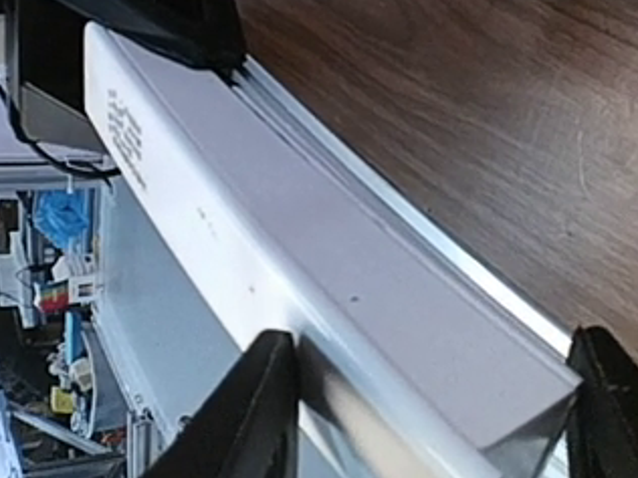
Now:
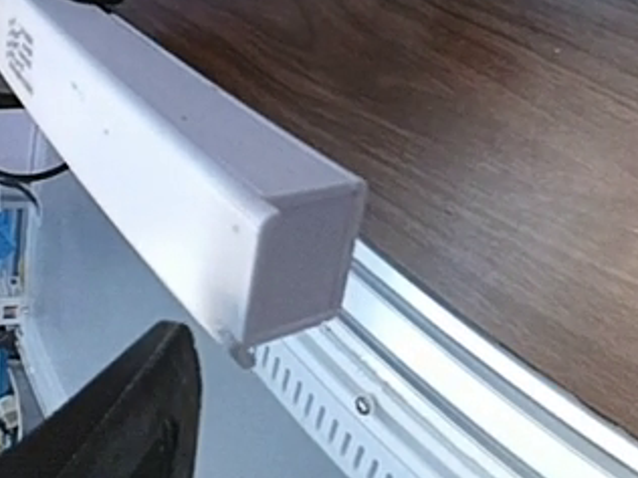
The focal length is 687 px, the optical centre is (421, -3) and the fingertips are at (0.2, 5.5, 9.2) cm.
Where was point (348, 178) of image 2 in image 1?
[560, 377]
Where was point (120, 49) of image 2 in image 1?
[255, 155]
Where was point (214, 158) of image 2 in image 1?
[411, 381]
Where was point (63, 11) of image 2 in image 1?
[175, 85]
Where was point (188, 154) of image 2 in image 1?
[380, 375]
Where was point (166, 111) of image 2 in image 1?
[332, 289]
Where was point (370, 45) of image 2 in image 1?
[479, 46]
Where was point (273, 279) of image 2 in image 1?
out of view
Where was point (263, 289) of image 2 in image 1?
out of view
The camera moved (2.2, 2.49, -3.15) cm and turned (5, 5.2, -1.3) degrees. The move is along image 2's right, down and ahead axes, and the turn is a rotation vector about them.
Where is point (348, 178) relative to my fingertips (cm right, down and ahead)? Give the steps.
Same point in image 1: (560, 377)
Lens distortion: too large to triangulate
Estimated depth ≈ 10.5 cm
Right of the camera = (x - centre x) · depth / focal length = (348 - 421) · 10.5 / 687 = -1.1 cm
Down from the camera = (y - centre y) · depth / focal length = (178 - (-3)) · 10.5 / 687 = 2.8 cm
From the fingertips = (right, down, depth) - fingertips = (-1.1, 2.8, 10.5) - (0.2, 5.5, 9.2) = (-1.3, -2.7, 1.3) cm
Would the fingertips close on that exact spot? no
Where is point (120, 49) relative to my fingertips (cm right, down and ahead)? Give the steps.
Same point in image 1: (255, 155)
Lens distortion: noticeable, but triangulation still works here
Corrected for the turn = (255, 155) rotated by (-5, -5.2, 1.3) degrees = (178, 220)
Parallax in y = 220 - 49 = 171 px
Pixels from centre = 220 - (-3) = 223 px
Depth = (focal length · move down - pixels from centre · move ahead) / parallax = (687 · 2.49 - 223 · (-3.15)) / 171 = (1710.63 - (-702.45)) / 171 = 2413.08 / 171 = 14.1 cm
Right of the camera ≈ -6.6 cm
Down from the camera ≈ 1.1 cm
From the fingertips = (right, down, depth) - fingertips = (-6.6, 1.1, 14.1) - (0.2, 5.5, 9.2) = (-6.8, -4.4, 4.9) cm
Would the fingertips close on that exact spot? no
